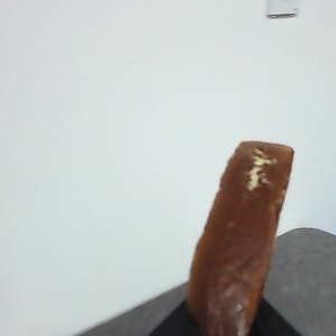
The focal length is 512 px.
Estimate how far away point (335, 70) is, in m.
1.139
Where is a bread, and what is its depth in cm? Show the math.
Location: (243, 213)
Opposite edges: (188, 301), (257, 310)
Apparent size = sqrt((257 - 188)^2 + (310 - 301)^2) = 70 px
Actual size ≈ 1.5 cm
Depth = focal length * actual size / apparent size = 512 * 1.5 / 70 = 11.0 cm
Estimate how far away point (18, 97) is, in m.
0.662
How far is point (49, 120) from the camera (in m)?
0.700
